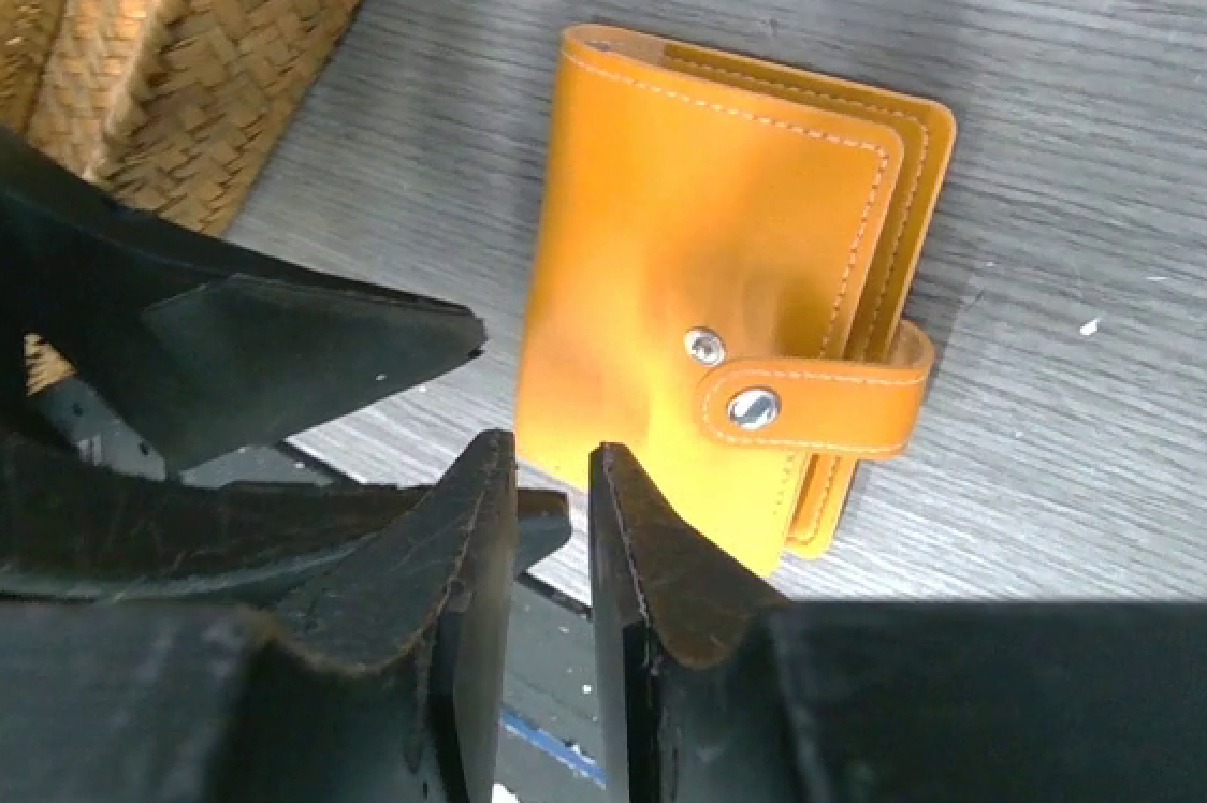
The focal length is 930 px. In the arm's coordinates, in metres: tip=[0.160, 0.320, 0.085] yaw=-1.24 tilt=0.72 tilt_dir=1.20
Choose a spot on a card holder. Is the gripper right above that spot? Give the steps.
Card holder: at (724, 344)
Where the gripper would land: (692, 351)
Gap right in the picture ≈ 0.007 m
Gap up in the picture ≈ 0.003 m
Picture right, in the arm's axes = (cos(yaw), sin(yaw)) = (cos(-1.24), sin(-1.24)) = (0.325, -0.946)
Picture up, in the arm's axes = (-sin(yaw), cos(yaw)) = (0.946, 0.325)
Move = gap right × picture right + gap up × picture up = 0.007 × (0.325, -0.946) + 0.003 × (0.946, 0.325) = (0.005, -0.006) m
New position = tip + move = (0.160, 0.320) + (0.005, -0.006) = (0.165, 0.314) m
Length of the move = √(0.005² + (-0.006)²) = 0.008 m
Lined up (within 0.02 m)? 0.008 < 0.02, so yes
